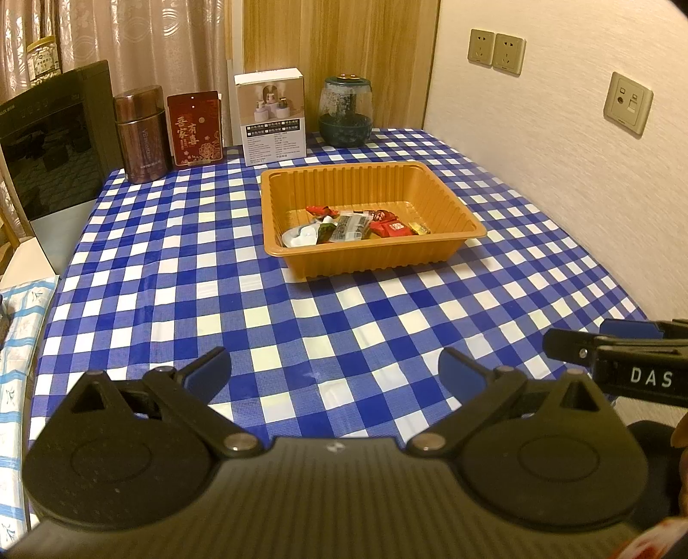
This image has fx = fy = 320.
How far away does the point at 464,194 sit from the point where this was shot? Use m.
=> Approx. 0.580m
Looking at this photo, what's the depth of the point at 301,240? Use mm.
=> Approx. 379mm
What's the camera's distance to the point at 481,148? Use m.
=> Approx. 0.679m
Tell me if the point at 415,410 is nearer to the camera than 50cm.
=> Yes
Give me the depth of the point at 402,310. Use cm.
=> Approx. 36.0cm
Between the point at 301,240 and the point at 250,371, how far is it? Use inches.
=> Approx. 6.5in
